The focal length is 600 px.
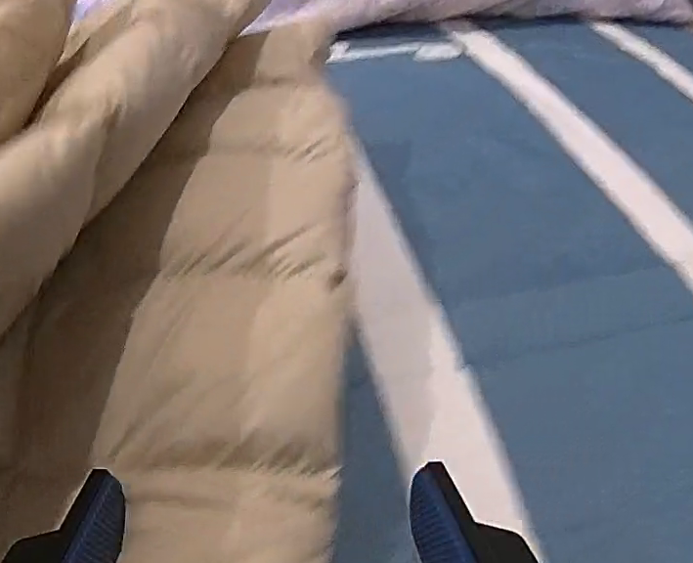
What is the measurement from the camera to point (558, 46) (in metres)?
0.385

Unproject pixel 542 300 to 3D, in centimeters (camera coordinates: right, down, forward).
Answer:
(7.0, 0.6, 20.5)

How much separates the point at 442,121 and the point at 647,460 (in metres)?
0.201

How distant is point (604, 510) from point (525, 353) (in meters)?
0.059

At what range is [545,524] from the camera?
0.483 feet

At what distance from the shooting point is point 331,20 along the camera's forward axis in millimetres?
397

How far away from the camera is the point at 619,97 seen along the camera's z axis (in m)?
0.324

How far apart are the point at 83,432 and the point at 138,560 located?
3.1 cm

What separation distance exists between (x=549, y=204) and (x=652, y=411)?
105 mm

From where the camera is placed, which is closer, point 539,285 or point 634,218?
point 539,285

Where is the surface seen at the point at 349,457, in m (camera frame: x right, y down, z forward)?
(0.001, 0.050, 0.167)

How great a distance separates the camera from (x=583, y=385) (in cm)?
17.9

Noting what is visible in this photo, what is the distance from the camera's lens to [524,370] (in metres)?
0.184

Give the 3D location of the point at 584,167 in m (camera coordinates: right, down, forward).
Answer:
(0.114, -0.055, 0.266)

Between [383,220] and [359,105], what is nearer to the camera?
[383,220]

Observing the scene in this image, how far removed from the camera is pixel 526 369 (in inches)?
7.26

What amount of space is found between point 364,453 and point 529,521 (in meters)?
0.051

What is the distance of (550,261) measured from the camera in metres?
0.220

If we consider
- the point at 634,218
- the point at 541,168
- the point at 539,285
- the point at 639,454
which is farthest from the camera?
the point at 541,168

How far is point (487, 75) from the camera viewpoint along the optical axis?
34.5 cm

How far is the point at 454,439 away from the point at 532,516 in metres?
0.033

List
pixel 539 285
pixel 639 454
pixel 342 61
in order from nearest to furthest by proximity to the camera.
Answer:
pixel 639 454 < pixel 539 285 < pixel 342 61

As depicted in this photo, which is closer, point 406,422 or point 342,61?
point 406,422
